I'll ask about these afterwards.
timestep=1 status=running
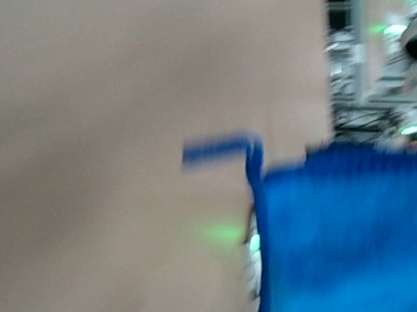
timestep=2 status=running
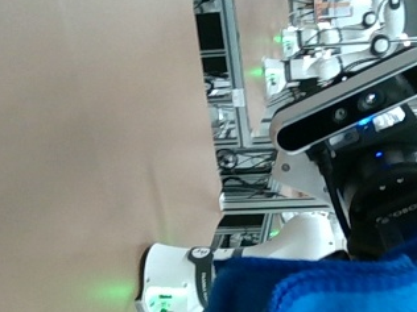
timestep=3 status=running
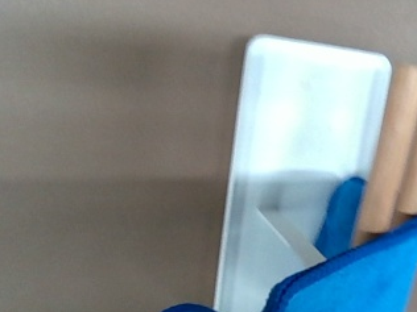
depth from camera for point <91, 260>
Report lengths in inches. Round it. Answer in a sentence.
The camera is 14 in from point <91, 260>.
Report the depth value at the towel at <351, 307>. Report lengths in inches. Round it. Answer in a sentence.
The camera is 8 in from the towel at <351, 307>.
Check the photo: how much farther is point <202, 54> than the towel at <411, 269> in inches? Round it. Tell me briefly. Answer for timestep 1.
27 in, approximately.
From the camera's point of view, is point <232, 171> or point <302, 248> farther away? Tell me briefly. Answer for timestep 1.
point <232, 171>
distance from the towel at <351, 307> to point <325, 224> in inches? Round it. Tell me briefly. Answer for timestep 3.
Around 6 in.
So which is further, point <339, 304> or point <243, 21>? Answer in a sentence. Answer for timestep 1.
My answer is point <243, 21>.
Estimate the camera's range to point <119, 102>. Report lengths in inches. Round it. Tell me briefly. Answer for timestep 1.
27 in or so.
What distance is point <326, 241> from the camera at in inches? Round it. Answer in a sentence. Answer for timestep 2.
It's roughly 39 in from the lens.
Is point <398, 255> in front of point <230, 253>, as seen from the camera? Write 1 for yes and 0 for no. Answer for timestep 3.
1
